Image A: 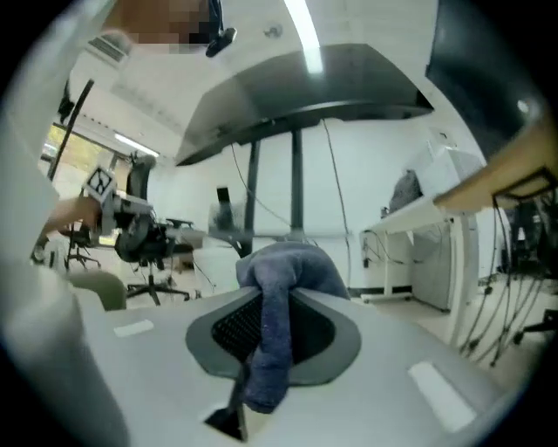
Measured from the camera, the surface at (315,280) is 10.2 cm away.
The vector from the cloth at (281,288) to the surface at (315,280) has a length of 3.0 cm.
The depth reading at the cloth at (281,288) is 9.0 cm.
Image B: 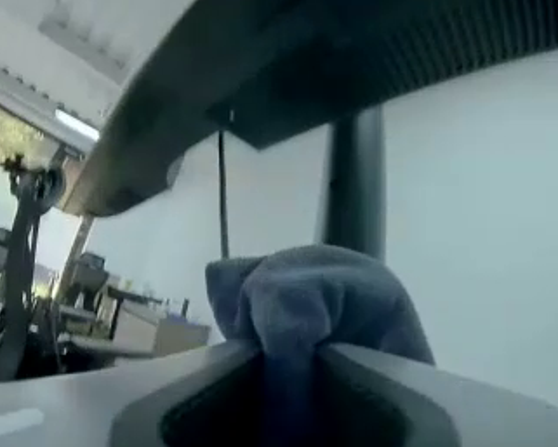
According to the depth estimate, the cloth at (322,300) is 9.8 cm from the camera.
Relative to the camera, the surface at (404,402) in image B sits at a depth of 5.7 cm.
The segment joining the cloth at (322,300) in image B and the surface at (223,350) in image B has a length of 4.1 cm.
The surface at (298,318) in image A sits 8.1 cm from the camera.
